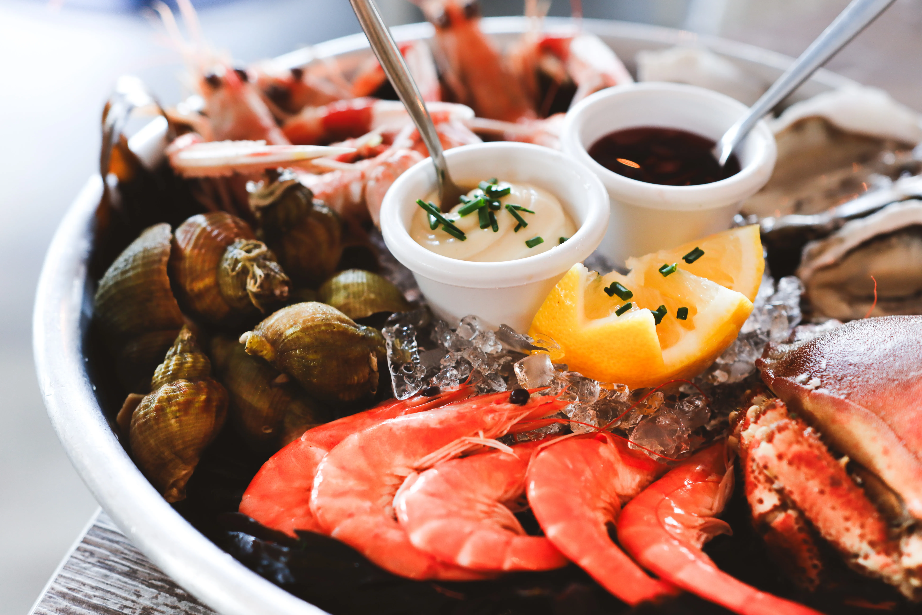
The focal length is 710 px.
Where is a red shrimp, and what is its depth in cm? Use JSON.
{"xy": [397, 458], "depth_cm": 19.2}
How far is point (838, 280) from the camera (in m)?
0.26
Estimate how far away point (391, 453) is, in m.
0.19
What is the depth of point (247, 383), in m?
0.20
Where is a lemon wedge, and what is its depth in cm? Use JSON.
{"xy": [635, 325], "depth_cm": 18.7}
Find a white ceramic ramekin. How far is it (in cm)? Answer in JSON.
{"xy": [506, 277], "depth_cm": 19.7}
